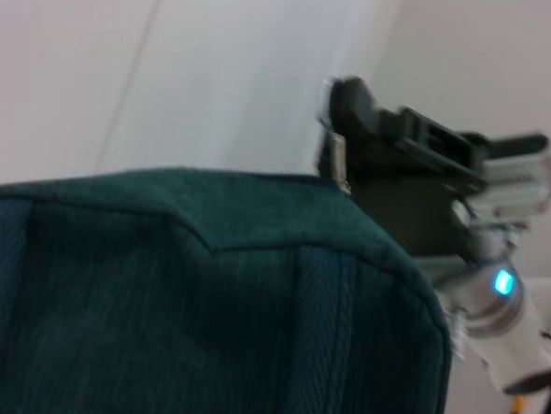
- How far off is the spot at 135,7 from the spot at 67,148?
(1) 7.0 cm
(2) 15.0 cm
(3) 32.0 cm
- 2
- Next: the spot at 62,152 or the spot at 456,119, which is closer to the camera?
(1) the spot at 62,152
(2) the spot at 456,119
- 1
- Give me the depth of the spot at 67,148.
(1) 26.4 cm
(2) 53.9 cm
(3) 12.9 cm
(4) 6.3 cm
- 2
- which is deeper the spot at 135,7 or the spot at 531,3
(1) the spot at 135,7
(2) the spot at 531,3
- 2
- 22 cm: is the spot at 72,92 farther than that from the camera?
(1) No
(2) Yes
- 2
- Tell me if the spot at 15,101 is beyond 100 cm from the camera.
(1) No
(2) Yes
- 1
